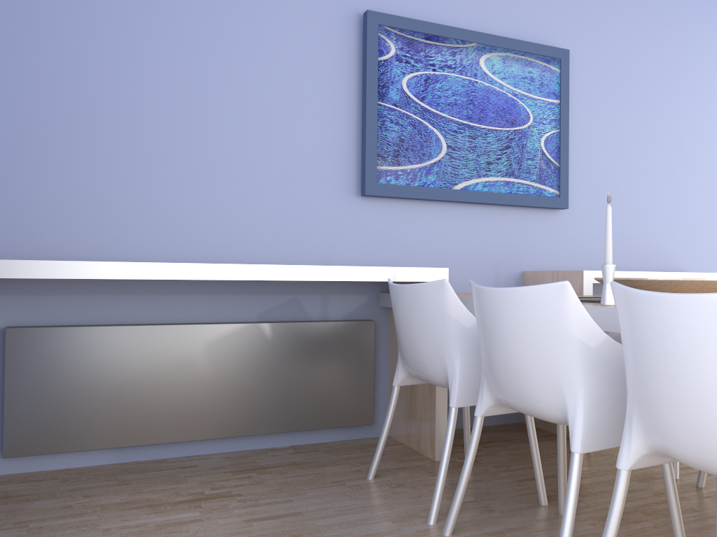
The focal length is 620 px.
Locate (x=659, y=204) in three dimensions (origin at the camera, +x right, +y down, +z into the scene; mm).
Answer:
(1875, -399, 3871)

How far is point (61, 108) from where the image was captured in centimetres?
254

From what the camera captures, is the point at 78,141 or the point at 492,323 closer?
the point at 492,323

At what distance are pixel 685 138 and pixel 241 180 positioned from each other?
2886 mm

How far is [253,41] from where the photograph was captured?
113 inches

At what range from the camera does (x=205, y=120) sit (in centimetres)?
277

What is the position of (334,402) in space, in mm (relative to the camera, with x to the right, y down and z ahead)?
(-113, 630, 2917)

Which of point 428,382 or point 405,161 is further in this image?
point 405,161

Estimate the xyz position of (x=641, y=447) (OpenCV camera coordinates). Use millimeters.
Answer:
(630, 401, 1385)

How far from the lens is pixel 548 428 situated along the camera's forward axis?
10.6 ft

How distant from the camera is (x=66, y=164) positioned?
100 inches

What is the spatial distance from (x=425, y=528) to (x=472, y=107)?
214 cm

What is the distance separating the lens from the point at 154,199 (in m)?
2.68

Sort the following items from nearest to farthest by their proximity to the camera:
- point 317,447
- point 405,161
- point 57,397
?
point 57,397, point 317,447, point 405,161

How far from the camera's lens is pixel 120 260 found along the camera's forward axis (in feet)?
8.61

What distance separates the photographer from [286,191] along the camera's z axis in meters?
2.92

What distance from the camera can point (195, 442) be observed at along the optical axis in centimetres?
274

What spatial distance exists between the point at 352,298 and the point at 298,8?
1.41 m

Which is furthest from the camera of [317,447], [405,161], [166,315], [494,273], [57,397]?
[494,273]

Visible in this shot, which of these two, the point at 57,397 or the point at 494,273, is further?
the point at 494,273

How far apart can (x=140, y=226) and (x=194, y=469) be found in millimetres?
1042

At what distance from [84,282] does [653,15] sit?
3633mm

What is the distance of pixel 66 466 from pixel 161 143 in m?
1.40
